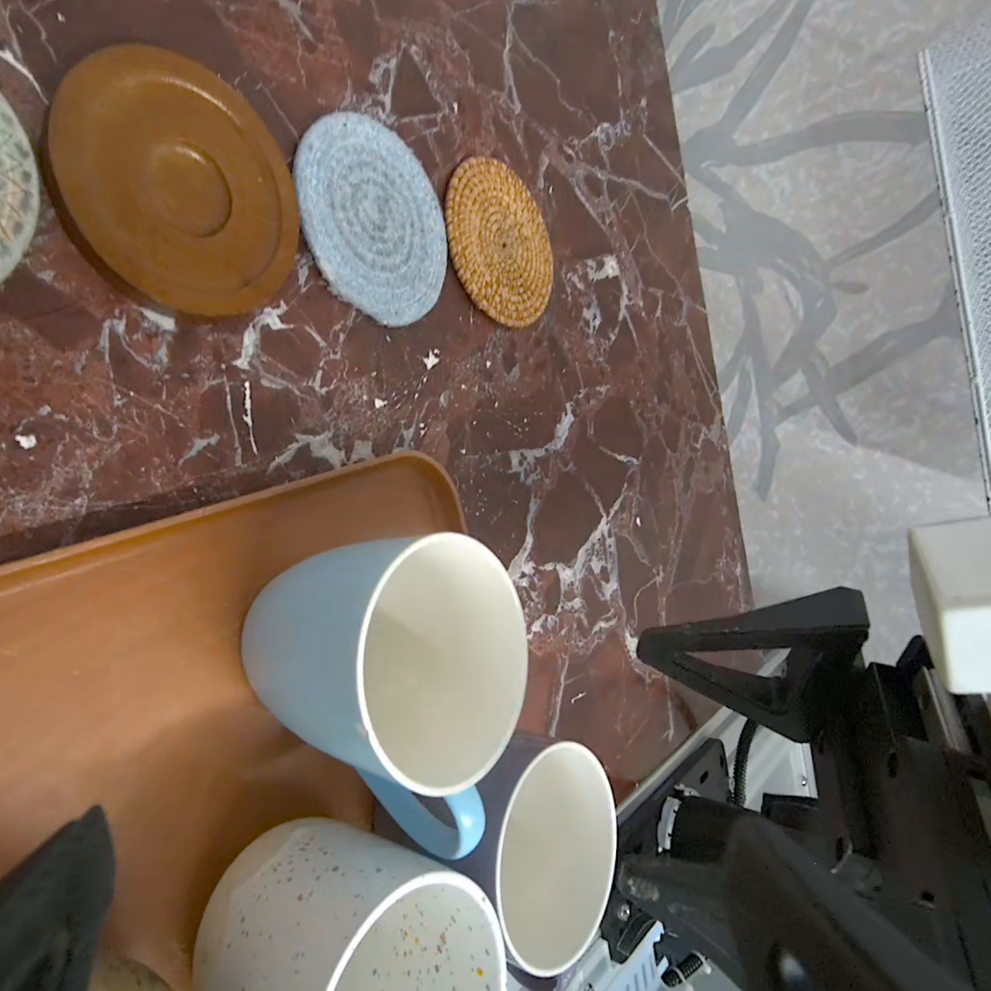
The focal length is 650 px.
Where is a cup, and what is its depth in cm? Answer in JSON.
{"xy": [351, 939], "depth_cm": 19.9}
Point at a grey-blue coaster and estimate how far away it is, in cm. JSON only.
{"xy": [370, 207], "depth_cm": 35.5}
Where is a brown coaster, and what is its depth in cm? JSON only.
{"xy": [491, 214], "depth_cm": 42.9}
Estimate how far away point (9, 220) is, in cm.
23.6
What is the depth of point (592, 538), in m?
0.48
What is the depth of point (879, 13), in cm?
58.5
